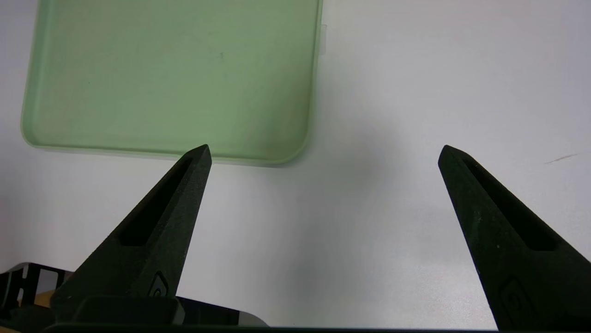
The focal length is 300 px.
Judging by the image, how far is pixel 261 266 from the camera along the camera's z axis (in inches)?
11.23

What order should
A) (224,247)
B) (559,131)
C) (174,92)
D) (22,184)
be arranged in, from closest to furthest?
(559,131) < (224,247) < (174,92) < (22,184)

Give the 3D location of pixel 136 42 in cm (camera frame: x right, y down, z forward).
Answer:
(-19.2, -15.0, 35.3)

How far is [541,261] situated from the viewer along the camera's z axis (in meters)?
0.07

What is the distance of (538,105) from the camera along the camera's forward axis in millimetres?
236

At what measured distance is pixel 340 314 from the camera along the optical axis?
0.856 feet

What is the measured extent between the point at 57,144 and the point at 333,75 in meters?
0.35

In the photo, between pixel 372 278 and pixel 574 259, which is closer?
pixel 574 259

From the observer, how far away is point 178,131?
0.33 metres

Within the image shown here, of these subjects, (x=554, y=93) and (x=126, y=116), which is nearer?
(x=554, y=93)

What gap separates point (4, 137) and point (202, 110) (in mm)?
305

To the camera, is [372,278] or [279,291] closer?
[372,278]

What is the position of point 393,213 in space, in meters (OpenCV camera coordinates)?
(0.082, 0.039, 0.258)

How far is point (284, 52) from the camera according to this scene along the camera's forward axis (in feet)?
0.98

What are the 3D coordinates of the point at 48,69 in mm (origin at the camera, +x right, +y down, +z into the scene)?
(-328, -130, 389)

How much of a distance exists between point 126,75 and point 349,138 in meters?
0.28

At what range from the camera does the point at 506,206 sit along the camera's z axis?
3.37 inches

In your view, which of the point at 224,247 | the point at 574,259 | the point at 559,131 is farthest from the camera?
the point at 224,247

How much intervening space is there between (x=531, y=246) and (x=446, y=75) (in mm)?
217

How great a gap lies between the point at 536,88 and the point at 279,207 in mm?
238

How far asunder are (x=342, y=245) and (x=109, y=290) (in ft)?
0.74

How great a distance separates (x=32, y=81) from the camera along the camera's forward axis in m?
0.39

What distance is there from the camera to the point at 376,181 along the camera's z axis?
0.26 metres
